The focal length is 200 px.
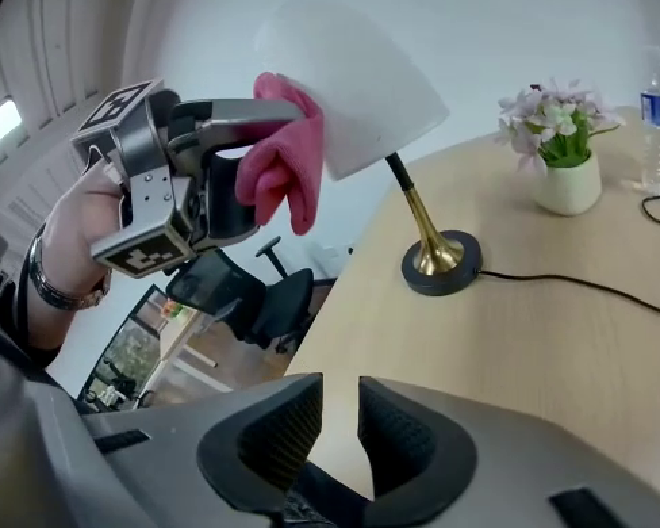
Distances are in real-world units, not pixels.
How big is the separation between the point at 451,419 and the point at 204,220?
0.20 metres

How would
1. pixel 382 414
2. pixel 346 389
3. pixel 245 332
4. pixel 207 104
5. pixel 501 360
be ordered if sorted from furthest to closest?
pixel 245 332 > pixel 346 389 > pixel 501 360 > pixel 207 104 > pixel 382 414

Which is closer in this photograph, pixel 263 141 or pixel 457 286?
pixel 263 141

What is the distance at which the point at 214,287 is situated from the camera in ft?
4.19

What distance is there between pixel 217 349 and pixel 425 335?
2.91m

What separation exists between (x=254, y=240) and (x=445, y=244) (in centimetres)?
183.1

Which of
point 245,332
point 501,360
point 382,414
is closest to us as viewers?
point 382,414

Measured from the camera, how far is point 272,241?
4.539ft

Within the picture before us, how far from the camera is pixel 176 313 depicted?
120.9cm

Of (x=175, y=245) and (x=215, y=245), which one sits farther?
(x=215, y=245)

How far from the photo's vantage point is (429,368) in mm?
208

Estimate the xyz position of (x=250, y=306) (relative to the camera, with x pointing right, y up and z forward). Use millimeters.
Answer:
(-554, -292, 1366)

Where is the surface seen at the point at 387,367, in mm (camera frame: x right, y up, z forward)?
(75, -137, 244)

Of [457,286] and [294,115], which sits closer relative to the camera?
[294,115]

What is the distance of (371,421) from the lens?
0.08 metres

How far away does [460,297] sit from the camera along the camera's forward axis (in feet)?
0.82

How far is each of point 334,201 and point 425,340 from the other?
1072 millimetres

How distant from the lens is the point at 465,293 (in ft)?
0.82

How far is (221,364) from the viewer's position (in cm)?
210.4

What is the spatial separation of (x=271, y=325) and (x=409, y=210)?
39.12 inches

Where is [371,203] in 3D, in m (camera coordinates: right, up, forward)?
(0.223, 0.333, 1.087)

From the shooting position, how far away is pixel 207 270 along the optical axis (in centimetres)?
131.1

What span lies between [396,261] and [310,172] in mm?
305
